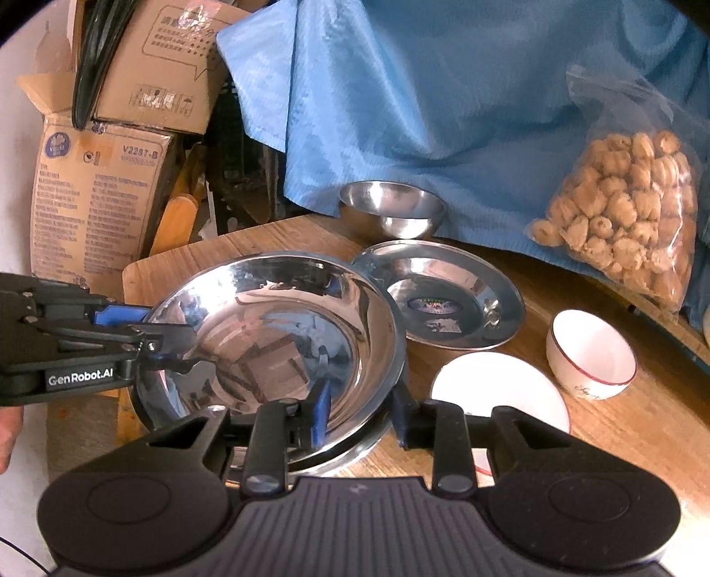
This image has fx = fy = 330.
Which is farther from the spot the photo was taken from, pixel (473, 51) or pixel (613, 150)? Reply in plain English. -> I'd go with pixel (473, 51).
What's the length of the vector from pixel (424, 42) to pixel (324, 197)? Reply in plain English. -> They're about 249 mm apart.
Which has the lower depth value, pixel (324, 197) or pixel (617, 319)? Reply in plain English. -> I'd say pixel (617, 319).
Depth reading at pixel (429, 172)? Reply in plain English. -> 405 mm.
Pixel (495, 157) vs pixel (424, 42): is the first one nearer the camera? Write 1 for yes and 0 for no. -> 0
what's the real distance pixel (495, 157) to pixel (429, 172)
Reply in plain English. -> About 92 mm.
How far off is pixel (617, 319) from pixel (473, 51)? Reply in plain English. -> Around 352 mm.
